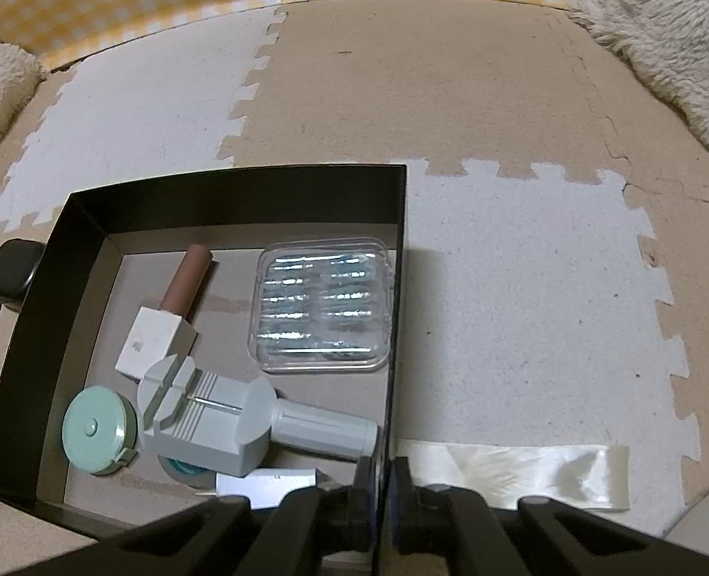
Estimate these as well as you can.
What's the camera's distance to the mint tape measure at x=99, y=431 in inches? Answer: 8.4 in.
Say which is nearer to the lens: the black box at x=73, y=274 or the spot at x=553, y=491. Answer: The spot at x=553, y=491, it seems.
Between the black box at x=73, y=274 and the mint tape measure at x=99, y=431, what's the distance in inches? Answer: Around 3.8 in, point to point.
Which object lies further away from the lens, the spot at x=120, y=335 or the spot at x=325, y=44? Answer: the spot at x=325, y=44
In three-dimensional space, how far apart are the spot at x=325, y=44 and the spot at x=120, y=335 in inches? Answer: Close to 12.4 in.
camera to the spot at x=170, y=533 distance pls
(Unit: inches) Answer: The depth is 2.8 in.
